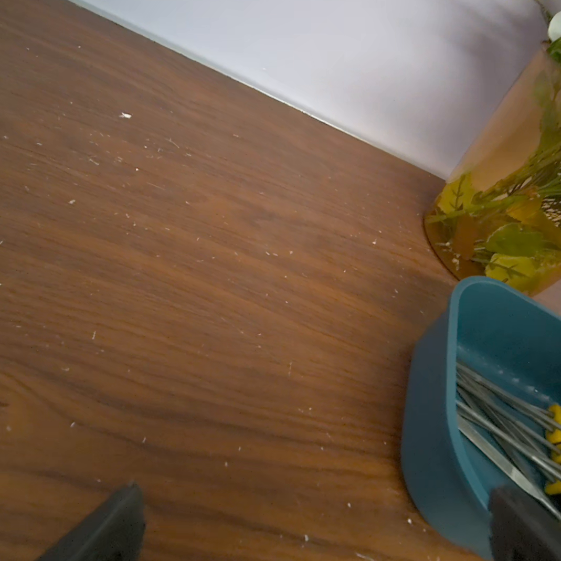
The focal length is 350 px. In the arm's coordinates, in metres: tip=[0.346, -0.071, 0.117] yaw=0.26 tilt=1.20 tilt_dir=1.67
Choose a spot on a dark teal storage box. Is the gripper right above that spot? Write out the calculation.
Dark teal storage box: at (550, 362)
Where the gripper would land: (228, 542)
Error right in the picture: about 0.235 m
Error up in the picture: about 0.121 m
Picture right, in the arm's axes = (cos(yaw), sin(yaw)) = (cos(0.26), sin(0.26)) = (0.966, 0.257)
Picture up, in the arm's axes = (-sin(yaw), cos(yaw)) = (-0.257, 0.966)
Move = error right * picture right + error up * picture up = 0.235 * (0.966, 0.257) + 0.121 * (-0.257, 0.966) = (0.196, 0.177) m
Target = tip + move = (0.346, -0.071) + (0.196, 0.177) = (0.542, 0.106) m
Distance to move = sqrt(0.196^2 + 0.177^2) = 0.264 m
Lined up (within 0.02 m)? 0.264 >= 0.02, so no
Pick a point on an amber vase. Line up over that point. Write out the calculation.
Amber vase: at (560, 179)
Where the gripper would land: (228, 542)
Error right in the picture: about 0.207 m
Error up in the picture: about 0.224 m
Picture right, in the arm's axes = (cos(yaw), sin(yaw)) = (cos(0.26), sin(0.26)) = (0.966, 0.257)
Picture up, in the arm's axes = (-sin(yaw), cos(yaw)) = (-0.257, 0.966)
Move = error right * picture right + error up * picture up = 0.207 * (0.966, 0.257) + 0.224 * (-0.257, 0.966) = (0.142, 0.270) m
Target = tip + move = (0.346, -0.071) + (0.142, 0.270) = (0.488, 0.199) m
Distance to move = sqrt(0.142^2 + 0.270^2) = 0.305 m
Lined up already (within 0.02 m)? 0.305 >= 0.02, so no
